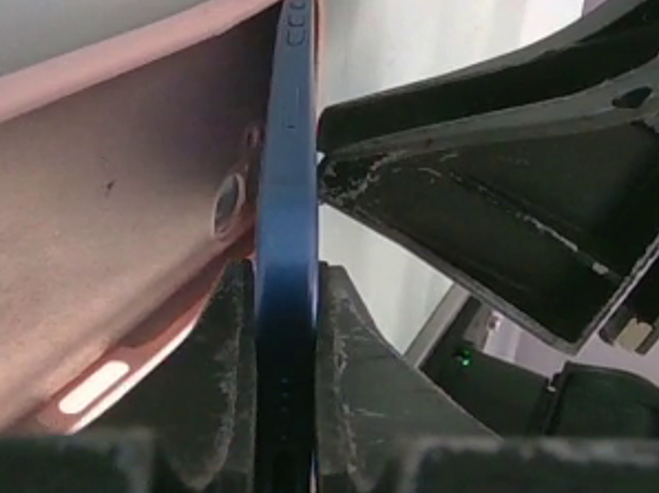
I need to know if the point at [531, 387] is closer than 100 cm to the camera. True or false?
true
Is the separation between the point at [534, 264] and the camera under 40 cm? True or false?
true
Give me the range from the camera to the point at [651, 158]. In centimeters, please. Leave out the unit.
20.5
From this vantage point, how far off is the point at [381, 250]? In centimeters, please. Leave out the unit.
38.3
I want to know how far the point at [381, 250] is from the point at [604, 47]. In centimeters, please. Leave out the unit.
16.4
